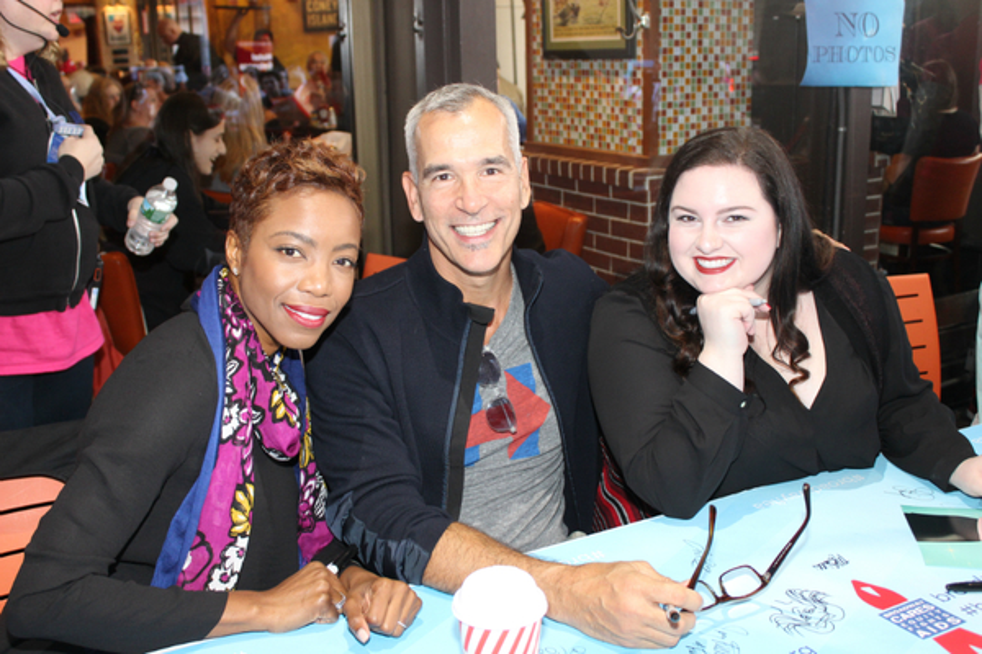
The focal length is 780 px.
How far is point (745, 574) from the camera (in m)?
1.271
